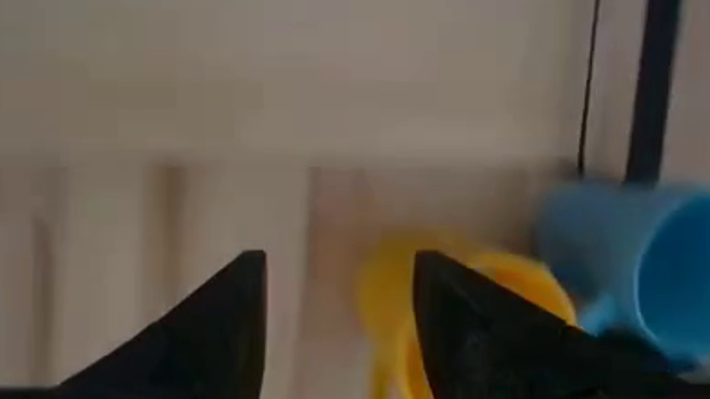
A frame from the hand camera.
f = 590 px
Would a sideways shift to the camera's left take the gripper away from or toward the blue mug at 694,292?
away from
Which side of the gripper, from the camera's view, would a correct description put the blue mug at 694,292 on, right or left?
right
